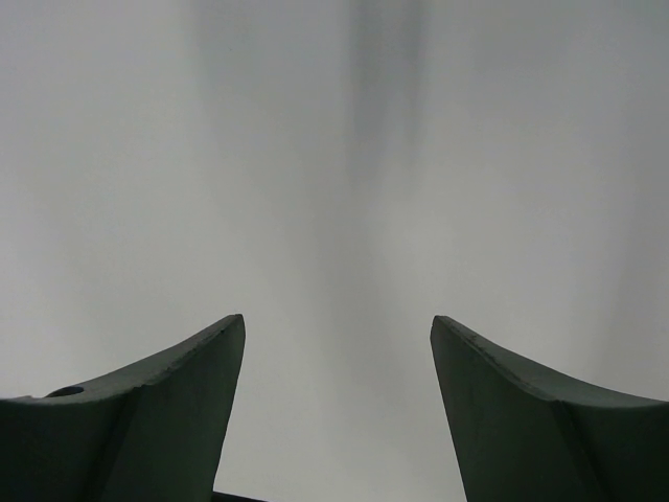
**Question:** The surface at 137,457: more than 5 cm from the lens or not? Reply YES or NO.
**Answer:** YES

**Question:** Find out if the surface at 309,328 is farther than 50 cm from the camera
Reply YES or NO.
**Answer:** NO

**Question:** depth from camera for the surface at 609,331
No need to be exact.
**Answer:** 32 cm

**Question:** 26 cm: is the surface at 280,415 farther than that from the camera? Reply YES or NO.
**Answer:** YES

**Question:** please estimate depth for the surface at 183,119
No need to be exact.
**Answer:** 30 cm

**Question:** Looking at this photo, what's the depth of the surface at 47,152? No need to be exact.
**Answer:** 35 cm

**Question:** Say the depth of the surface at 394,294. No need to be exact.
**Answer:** 34 cm

